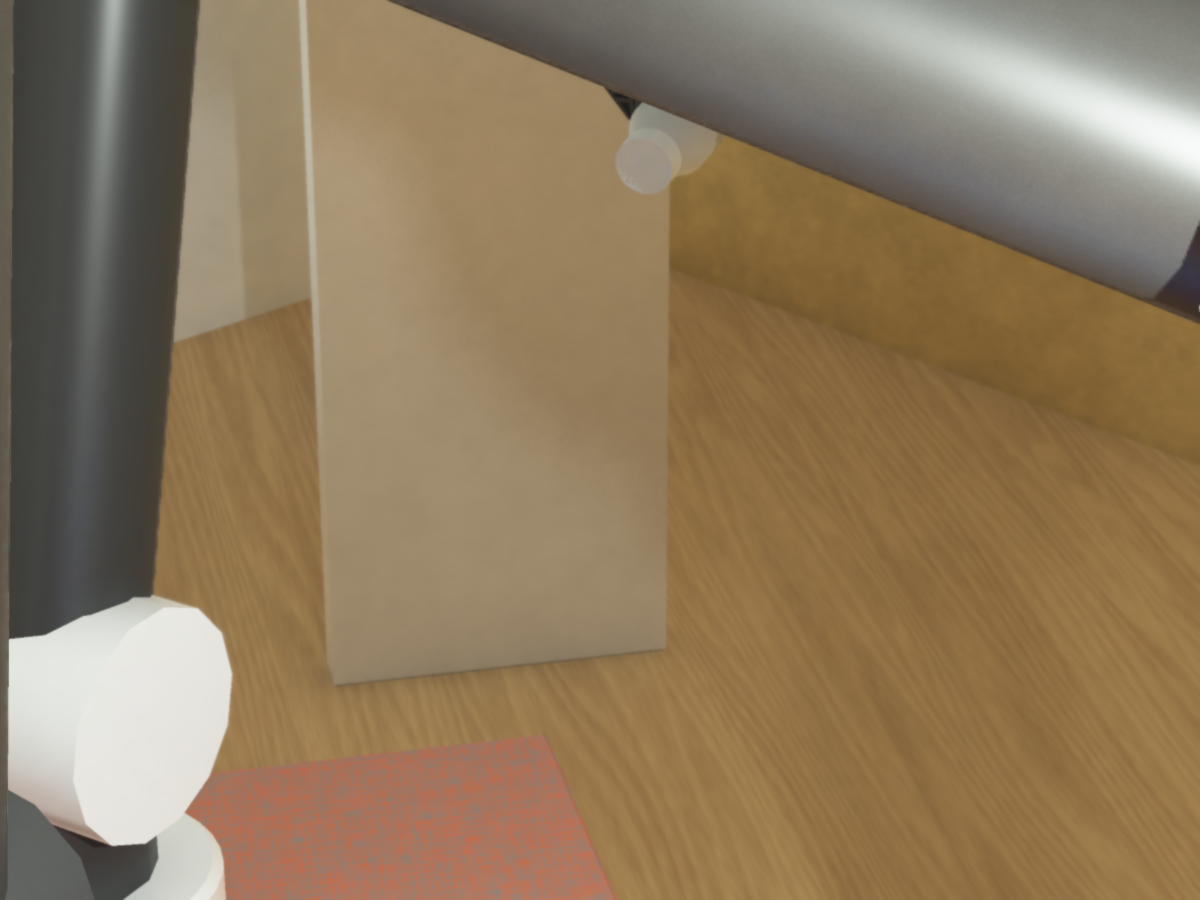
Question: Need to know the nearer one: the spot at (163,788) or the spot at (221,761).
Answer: the spot at (163,788)

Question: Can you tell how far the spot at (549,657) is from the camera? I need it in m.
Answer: 3.08 meters

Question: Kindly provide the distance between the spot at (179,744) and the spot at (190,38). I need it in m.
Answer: 0.28 meters

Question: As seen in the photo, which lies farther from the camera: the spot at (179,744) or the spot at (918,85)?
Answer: the spot at (179,744)

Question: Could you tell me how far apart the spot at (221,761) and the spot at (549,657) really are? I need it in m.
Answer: 0.35 meters

